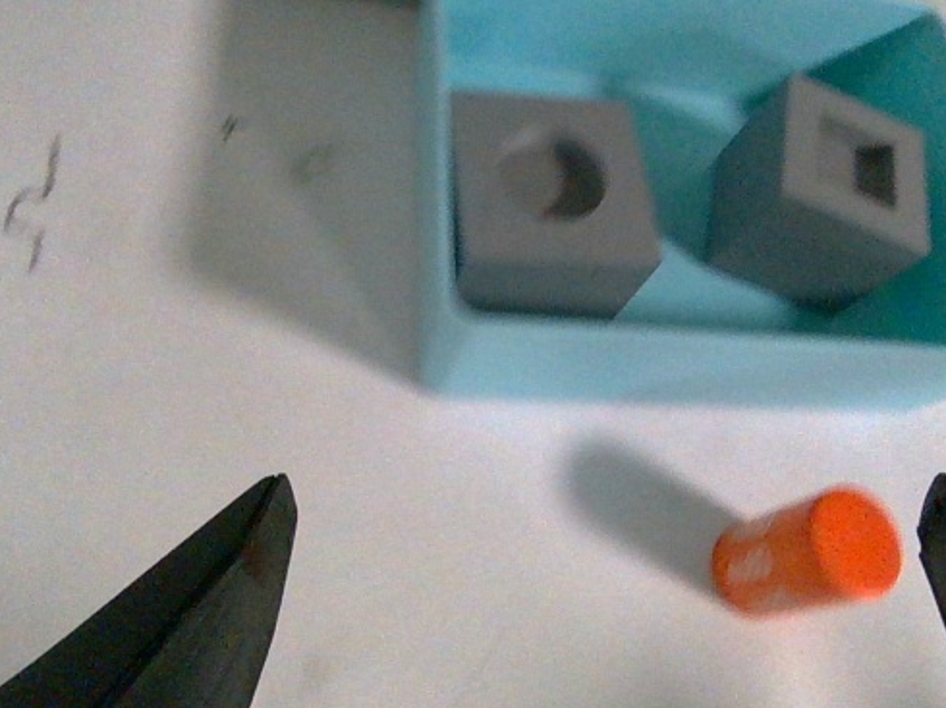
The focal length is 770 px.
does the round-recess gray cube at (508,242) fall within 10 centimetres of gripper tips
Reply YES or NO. NO
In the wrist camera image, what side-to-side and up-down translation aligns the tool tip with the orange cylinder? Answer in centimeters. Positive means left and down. (-11, 17)
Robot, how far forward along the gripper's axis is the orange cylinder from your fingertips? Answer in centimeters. 14
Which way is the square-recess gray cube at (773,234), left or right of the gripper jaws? right
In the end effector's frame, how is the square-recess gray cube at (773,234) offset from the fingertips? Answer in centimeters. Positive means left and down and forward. (-13, 10, 30)
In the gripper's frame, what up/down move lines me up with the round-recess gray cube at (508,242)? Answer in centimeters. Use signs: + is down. 6
